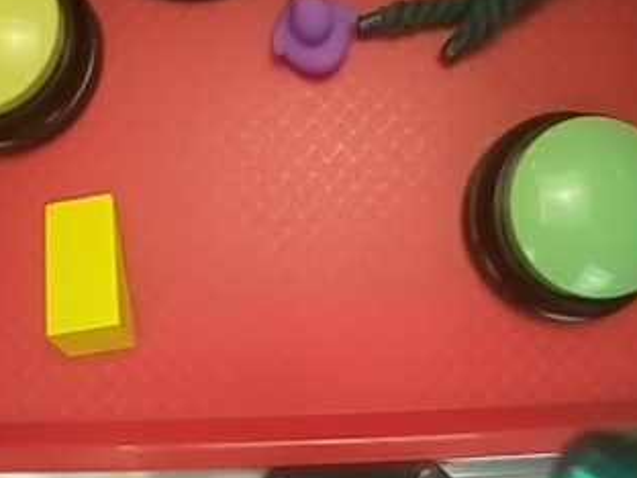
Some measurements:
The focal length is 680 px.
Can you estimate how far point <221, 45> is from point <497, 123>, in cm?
Roughly 12.5 centimetres in a straight line.

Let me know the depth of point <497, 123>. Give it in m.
It's roughly 0.300 metres from the lens.

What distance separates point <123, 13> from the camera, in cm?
It's 29.9 centimetres away.

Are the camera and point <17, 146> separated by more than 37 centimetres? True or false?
false

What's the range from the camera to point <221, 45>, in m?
The depth is 0.299 metres.

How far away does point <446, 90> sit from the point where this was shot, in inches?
About 11.9 inches.

